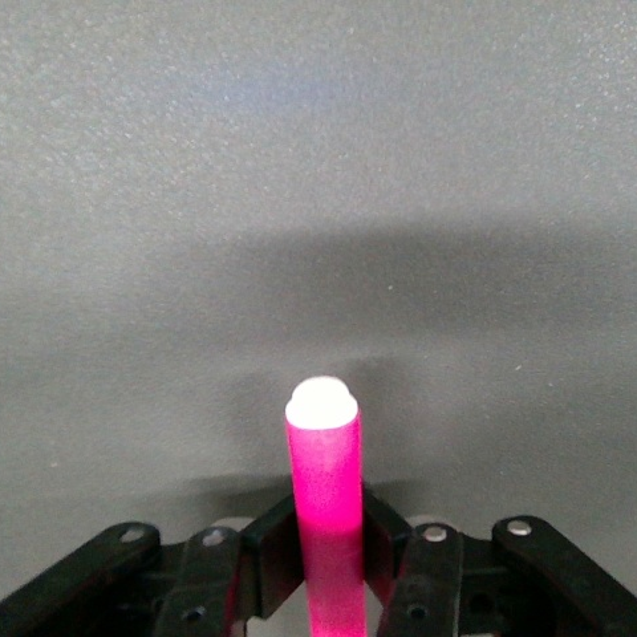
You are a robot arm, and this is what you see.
> To aim the TCP right at the marker located at [325, 511], is that up or down in the image?
The gripper should go up.
